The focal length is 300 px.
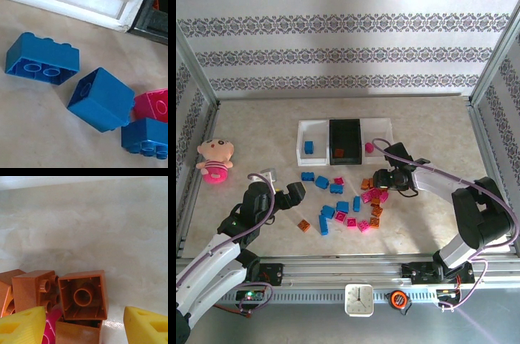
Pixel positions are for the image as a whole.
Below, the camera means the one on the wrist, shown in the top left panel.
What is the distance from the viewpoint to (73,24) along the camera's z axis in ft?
0.934

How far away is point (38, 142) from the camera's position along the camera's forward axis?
22.4 cm

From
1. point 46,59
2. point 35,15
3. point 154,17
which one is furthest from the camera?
point 154,17

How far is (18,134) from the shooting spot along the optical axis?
8.55 inches

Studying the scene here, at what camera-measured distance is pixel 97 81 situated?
234mm

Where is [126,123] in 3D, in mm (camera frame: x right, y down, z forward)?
(33, 30, 239)

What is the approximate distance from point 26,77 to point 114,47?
107 mm

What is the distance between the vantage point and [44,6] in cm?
23.8

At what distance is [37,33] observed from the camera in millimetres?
258

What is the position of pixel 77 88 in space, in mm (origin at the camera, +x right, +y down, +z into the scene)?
(-5, 4, 255)

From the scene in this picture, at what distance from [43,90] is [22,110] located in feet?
0.082

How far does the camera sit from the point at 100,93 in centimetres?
23.1

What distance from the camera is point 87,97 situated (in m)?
0.225

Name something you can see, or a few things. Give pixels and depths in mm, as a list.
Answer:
- blue bricks (101, 98): 230 mm
- pink brick (156, 106): 276 mm

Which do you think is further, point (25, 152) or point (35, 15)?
point (35, 15)

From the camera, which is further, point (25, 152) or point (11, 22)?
point (11, 22)

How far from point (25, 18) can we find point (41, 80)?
5.7 cm

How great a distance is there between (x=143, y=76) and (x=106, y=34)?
0.057 m
